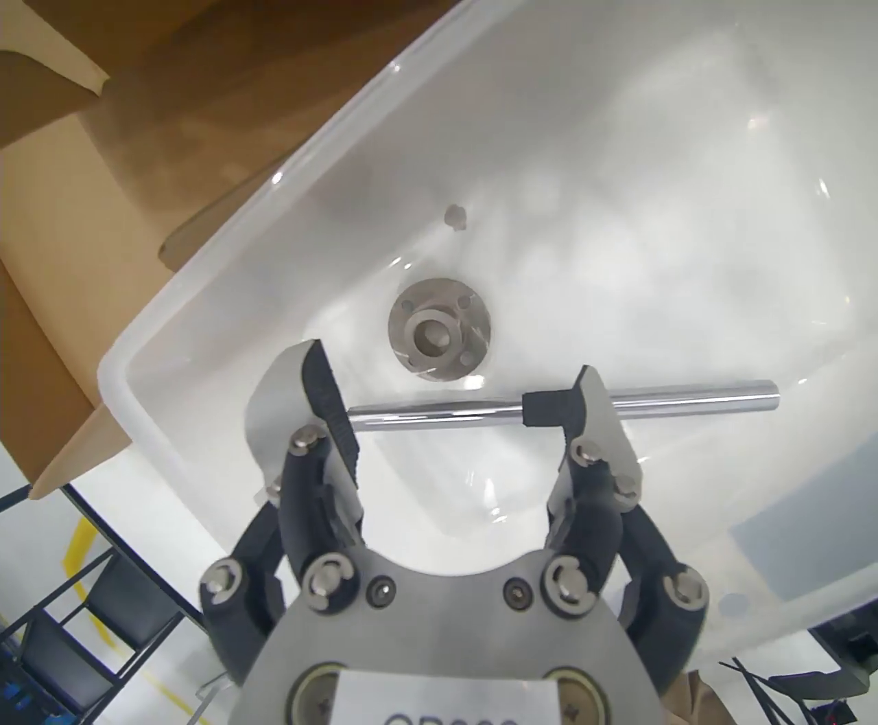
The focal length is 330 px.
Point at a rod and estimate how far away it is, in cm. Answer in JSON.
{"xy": [675, 401], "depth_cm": 16.8}
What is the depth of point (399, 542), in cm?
23.7
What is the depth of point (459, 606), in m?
0.058
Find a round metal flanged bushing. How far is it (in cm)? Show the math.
Location: (437, 323)
Endpoints: (439, 278), (439, 381)
Size in the image = 381 - 278 = 103 px
True size ≈ 5.4 cm
Depth = focal length * true size / size in the image = 330 * 5.4 / 103 = 17.3 cm
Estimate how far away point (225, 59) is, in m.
0.106
